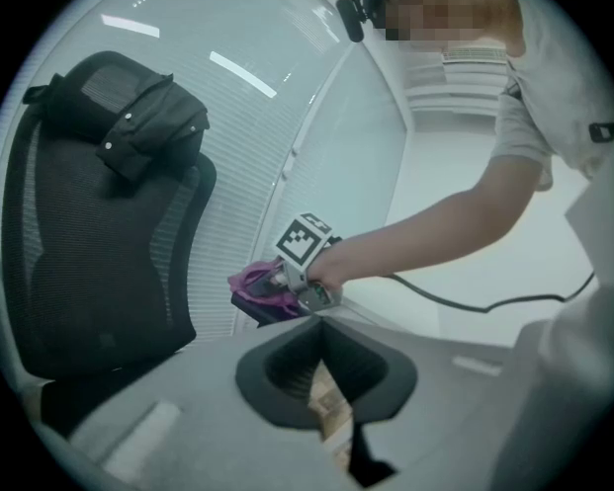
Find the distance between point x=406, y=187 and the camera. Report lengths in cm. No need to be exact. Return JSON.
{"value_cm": 131}
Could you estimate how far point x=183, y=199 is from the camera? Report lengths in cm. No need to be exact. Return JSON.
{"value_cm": 32}
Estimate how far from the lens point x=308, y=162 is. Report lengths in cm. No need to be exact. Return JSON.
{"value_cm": 62}
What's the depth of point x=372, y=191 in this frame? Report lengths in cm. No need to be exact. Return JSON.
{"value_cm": 102}
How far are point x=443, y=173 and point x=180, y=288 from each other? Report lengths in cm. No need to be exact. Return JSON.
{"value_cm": 206}
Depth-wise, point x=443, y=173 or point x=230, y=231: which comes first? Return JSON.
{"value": "point x=230, y=231"}
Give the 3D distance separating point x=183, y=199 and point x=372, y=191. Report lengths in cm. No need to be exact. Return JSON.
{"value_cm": 111}
